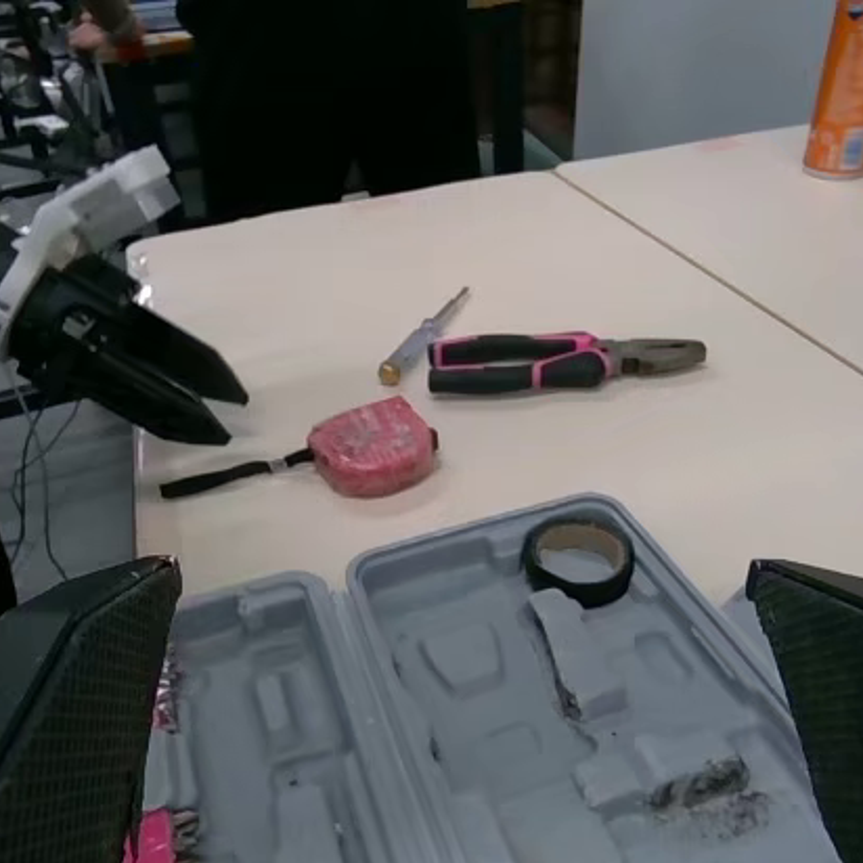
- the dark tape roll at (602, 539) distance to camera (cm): 33.4
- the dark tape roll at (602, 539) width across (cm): 4.2
